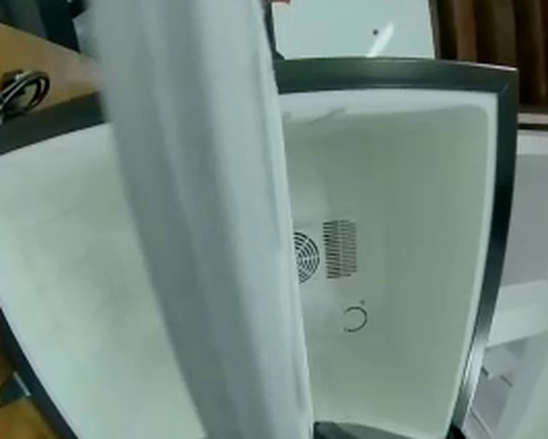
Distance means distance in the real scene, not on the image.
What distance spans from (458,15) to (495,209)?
84.83 inches

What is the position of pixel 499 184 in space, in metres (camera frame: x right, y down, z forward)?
(0.168, -0.033, 0.204)

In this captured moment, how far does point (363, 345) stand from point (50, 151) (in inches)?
18.48

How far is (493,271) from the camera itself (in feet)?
0.735

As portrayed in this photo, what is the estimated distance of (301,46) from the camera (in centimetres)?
148.6

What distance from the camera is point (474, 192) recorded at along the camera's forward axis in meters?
0.213

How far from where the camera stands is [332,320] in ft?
1.537

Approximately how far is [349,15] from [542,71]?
112.4 cm

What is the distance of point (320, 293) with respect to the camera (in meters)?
0.456

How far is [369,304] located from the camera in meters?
0.460

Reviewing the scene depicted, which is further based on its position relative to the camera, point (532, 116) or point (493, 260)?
point (532, 116)

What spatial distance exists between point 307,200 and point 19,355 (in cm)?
37.3

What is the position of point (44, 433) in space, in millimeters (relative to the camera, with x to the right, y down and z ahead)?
(-276, 233, 266)

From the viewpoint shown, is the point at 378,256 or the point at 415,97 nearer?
the point at 415,97

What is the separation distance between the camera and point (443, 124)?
0.715ft

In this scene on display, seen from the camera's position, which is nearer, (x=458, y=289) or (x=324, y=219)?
(x=458, y=289)

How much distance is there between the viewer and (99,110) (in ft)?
0.643

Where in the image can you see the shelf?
(188, 128)
